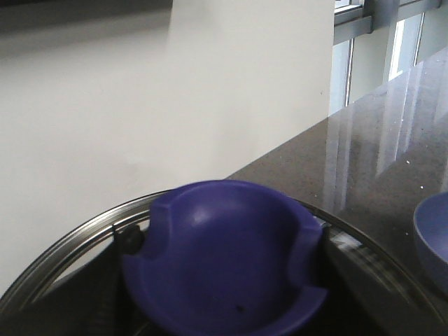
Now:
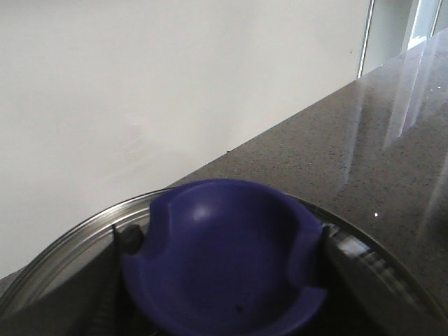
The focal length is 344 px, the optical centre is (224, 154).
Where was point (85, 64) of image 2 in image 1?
[93, 117]
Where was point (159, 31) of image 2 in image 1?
[151, 88]
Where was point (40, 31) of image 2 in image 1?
[60, 95]
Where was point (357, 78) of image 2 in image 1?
[331, 114]
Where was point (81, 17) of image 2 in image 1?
[90, 83]
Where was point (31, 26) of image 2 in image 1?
[52, 92]
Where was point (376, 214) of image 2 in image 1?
hidden
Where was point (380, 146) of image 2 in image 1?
[347, 173]
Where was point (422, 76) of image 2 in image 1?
[389, 110]
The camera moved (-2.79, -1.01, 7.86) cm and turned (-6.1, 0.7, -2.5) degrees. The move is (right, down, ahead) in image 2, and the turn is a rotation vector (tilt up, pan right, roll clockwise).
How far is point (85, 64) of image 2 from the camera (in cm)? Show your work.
In image 1: (93, 117)
Lens distortion: small
Corrected for the turn = (93, 117) rotated by (6.1, -0.7, 2.5) degrees = (88, 73)
Shift in y = 73 - 64 = 9 px, too small to triangulate
Depth by eye ≈ 31.1 cm
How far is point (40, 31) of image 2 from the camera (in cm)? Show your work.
In image 1: (60, 95)
Lens distortion: small
Corrected for the turn = (60, 95) rotated by (6.1, -0.7, 2.5) degrees = (54, 48)
Shift in y = 48 - 31 = 17 px
Pixels from centre = 48 - 154 = -106 px
Depth = (focal length × move down - pixels from centre × move ahead) / shift = (344 × (-1.01) - (-106) × 7.86) / 17 = (-347.44 - (-833.16)) / 17 = 485.72 / 17 = 28.6 cm
